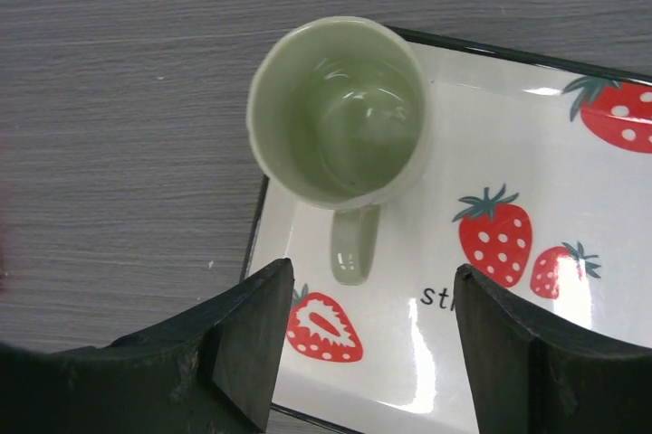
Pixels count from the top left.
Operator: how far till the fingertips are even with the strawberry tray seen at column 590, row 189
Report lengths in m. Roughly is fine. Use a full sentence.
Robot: The axial distance from the jaws to the strawberry tray seen at column 590, row 189 is 0.09 metres.
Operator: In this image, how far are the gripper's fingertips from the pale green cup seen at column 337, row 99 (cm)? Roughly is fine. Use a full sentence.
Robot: The distance separating the pale green cup seen at column 337, row 99 from the fingertips is 15 centimetres.
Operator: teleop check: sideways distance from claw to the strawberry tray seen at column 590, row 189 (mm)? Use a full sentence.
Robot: Taken left-right from the claw, the strawberry tray seen at column 590, row 189 is located 135 millimetres right.
